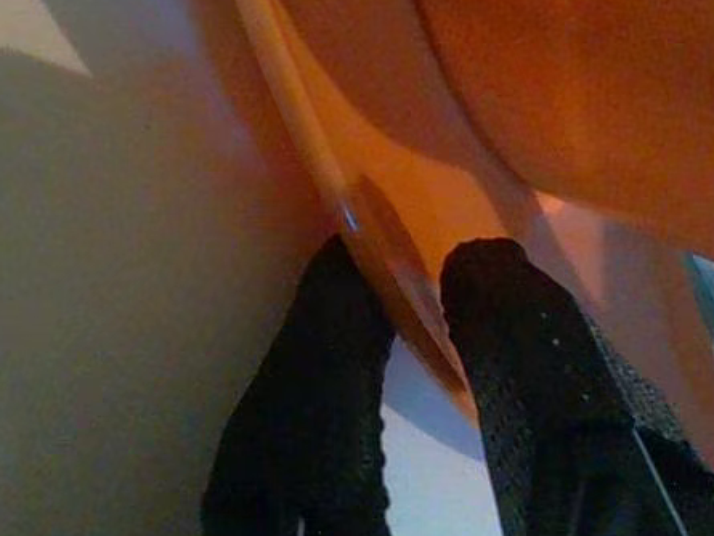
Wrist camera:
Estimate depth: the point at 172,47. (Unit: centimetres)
Approx. 8.8cm.
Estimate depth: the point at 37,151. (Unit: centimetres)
Approx. 7.6cm.
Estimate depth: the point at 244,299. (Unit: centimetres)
Approx. 8.9cm.
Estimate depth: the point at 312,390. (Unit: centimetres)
Approx. 6.9cm.
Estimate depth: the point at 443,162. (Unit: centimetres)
Approx. 13.6cm.
